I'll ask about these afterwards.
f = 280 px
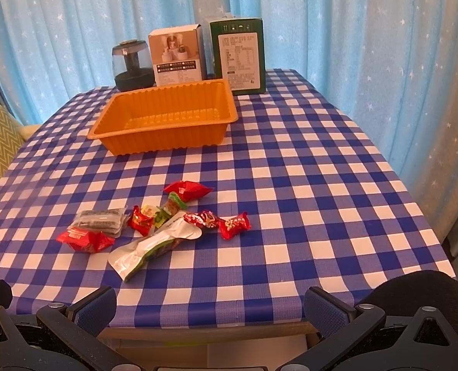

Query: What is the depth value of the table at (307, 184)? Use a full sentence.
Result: The table at (307, 184) appears at a camera distance of 43.1 centimetres.
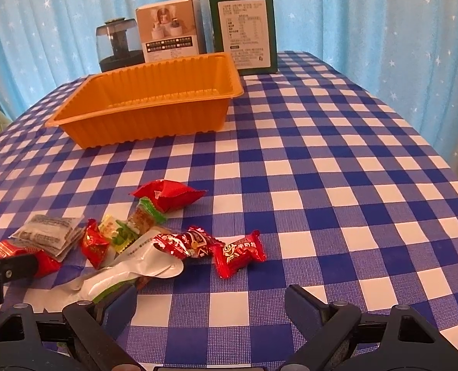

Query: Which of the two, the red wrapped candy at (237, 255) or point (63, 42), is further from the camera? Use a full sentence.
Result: Measured from the camera, the farther of the red wrapped candy at (237, 255) and point (63, 42) is point (63, 42).
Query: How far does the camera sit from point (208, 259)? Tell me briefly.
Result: The camera sees point (208, 259) at a depth of 22.2 centimetres.
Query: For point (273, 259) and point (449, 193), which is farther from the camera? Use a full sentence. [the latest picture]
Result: From the camera's viewpoint, the farther of point (273, 259) and point (449, 193) is point (449, 193).
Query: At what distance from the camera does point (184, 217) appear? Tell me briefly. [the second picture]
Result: The depth of point (184, 217) is 26.3 centimetres.
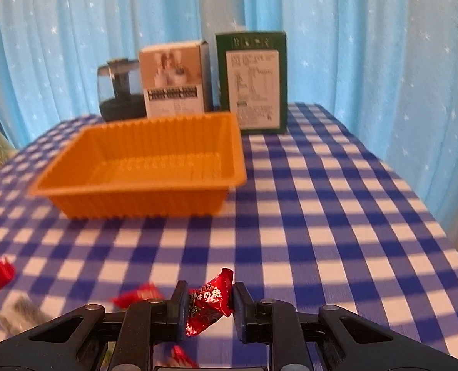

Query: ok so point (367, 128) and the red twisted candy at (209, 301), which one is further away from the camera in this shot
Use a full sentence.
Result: For point (367, 128) versus the red twisted candy at (209, 301), the deeper object is point (367, 128).
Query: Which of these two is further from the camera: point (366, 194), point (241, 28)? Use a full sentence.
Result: Comparing point (241, 28) and point (366, 194), the more distant object is point (241, 28).
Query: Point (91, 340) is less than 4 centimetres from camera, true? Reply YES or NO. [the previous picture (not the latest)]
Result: NO.
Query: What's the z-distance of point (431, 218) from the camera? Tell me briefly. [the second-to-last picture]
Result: The camera sees point (431, 218) at a depth of 23.3 centimetres.
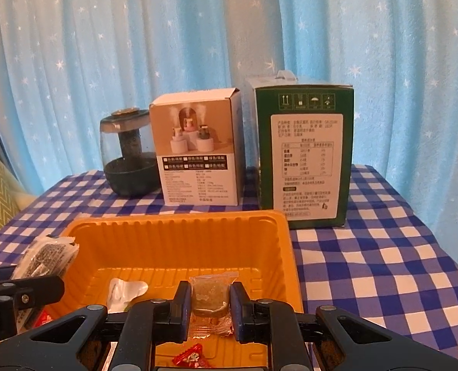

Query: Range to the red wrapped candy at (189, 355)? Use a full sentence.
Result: The red wrapped candy at (189, 355) lies at roughly 21.8 centimetres from the camera.
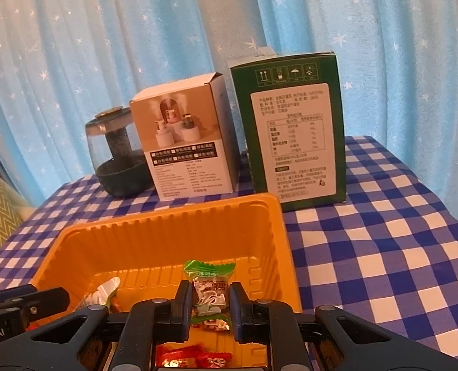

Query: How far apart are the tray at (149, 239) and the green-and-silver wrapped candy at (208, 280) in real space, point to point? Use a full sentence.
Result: A string stretched from the tray at (149, 239) to the green-and-silver wrapped candy at (208, 280) would measure 20.3 centimetres.
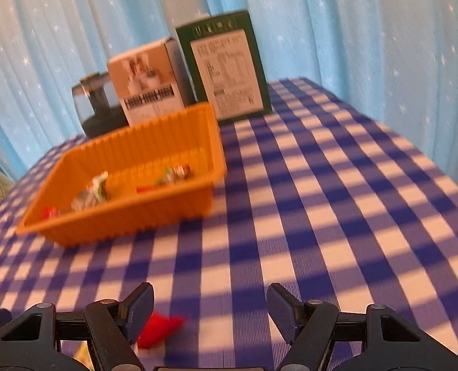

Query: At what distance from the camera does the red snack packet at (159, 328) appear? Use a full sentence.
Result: The red snack packet at (159, 328) is at a depth of 19.0 centimetres.
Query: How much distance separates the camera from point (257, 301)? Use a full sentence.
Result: From the viewpoint of this photo, point (257, 301) is 21.9 centimetres away.
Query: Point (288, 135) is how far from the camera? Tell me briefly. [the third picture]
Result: Point (288, 135) sits 55.6 centimetres from the camera.
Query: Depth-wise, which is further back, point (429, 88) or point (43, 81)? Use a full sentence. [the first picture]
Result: When point (429, 88) and point (43, 81) are compared by camera distance, the farther is point (43, 81).
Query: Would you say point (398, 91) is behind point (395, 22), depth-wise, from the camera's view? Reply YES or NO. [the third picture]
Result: YES.
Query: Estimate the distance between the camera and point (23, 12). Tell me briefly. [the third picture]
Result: Along the camera's viewing axis, point (23, 12) is 85.6 centimetres out.
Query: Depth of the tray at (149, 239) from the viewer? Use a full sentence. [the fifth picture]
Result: The tray at (149, 239) has a depth from the camera of 31.9 centimetres.
